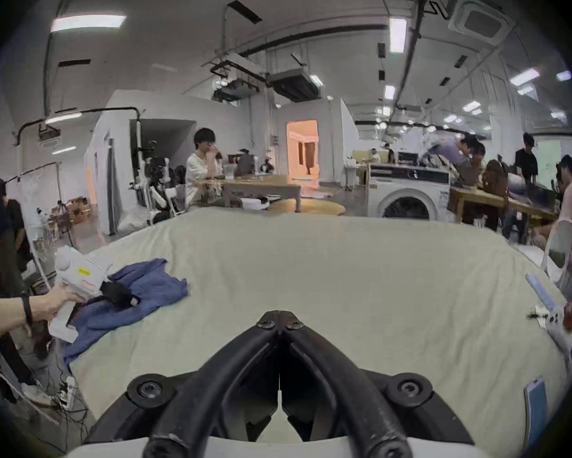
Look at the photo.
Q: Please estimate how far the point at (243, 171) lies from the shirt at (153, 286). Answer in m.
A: 1.48
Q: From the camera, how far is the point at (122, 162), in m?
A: 2.63
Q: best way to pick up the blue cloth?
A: Pinch a raised fold and lift slowly.
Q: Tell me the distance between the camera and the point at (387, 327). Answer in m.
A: 0.27
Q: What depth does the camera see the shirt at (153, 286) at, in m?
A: 0.39
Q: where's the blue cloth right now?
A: It's lying on the left side of the pale-covered surface, next to the hand-held white device.
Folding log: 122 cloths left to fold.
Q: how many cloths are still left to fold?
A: 122 cloths
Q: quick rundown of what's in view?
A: A black gripper, a pale-covered surface, a blue cloth, a hand holding a white device, a phone-like object, a white front-load washer, tables and several people.
